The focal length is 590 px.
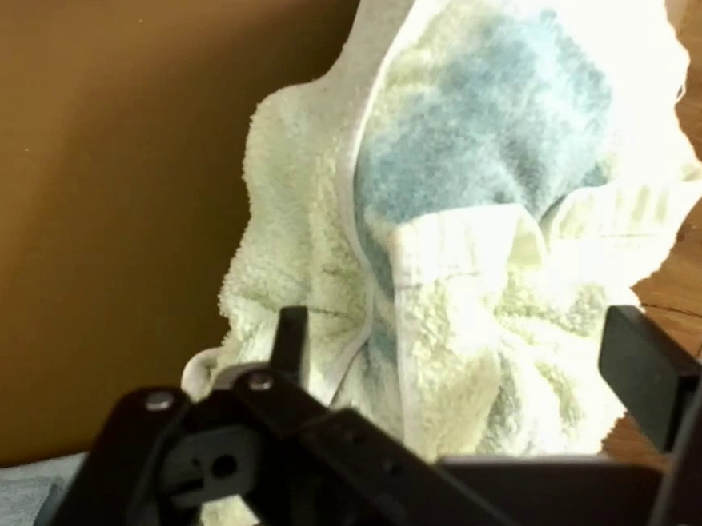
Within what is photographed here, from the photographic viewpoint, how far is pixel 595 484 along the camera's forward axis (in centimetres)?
8.9

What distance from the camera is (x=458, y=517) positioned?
7.4cm

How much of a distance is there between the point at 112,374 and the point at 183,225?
0.128m

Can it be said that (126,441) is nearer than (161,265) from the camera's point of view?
Yes

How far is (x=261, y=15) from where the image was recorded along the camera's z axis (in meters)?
0.423

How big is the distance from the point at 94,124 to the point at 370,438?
0.399 metres

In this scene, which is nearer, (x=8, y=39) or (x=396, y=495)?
(x=396, y=495)

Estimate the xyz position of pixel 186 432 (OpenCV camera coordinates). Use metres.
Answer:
(-0.029, 0.030, 0.103)

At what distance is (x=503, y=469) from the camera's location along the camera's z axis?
0.093 metres

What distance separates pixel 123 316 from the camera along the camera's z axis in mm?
442

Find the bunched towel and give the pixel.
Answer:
(476, 145)

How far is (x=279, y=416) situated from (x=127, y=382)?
390 millimetres

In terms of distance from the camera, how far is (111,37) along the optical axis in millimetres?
414

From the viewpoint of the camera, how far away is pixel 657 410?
0.126m

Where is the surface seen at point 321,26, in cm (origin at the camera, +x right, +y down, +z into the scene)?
(-2.2, -17.1, 42.8)

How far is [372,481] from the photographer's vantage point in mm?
80
